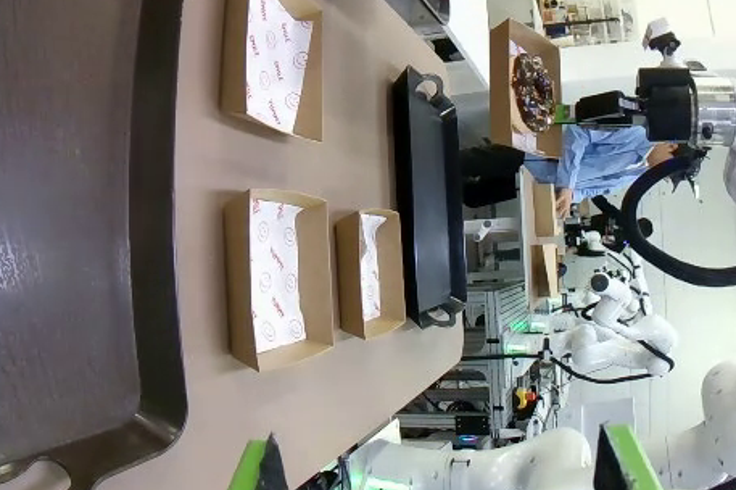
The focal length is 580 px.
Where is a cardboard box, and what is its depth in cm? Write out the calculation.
Location: (313, 220)
Endpoints: (275, 190), (283, 367)
Size in the image = sqrt((283 - 275)^2 + (367 - 190)^2) = 177 px
Real size: about 15.9 cm
Depth = focal length * real size / size in the image = 580 * 15.9 / 177 = 52.1 cm
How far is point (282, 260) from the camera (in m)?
0.528
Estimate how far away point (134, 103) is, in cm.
34.3
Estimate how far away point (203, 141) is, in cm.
43.5
